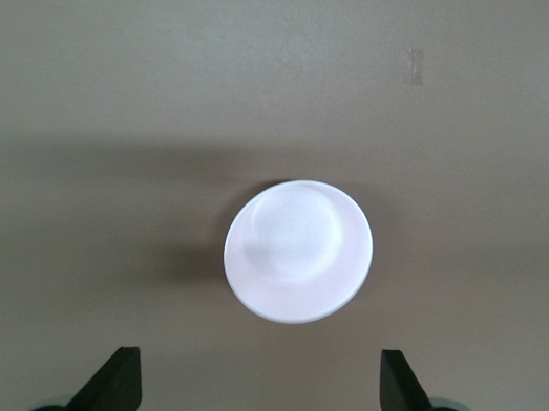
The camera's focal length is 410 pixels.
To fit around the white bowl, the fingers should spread 0.13 m.
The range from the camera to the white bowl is 0.36 m.
